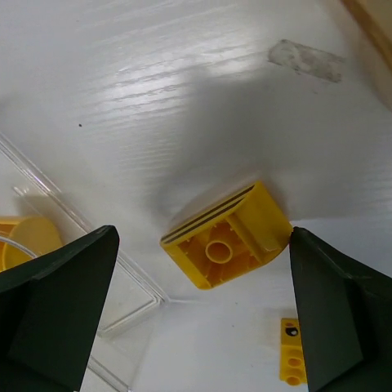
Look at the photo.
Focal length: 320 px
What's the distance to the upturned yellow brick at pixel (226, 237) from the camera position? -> 14.8 centimetres
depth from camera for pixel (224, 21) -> 12.8 centimetres
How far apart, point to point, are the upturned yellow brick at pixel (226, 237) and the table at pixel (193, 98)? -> 6.5 centimetres
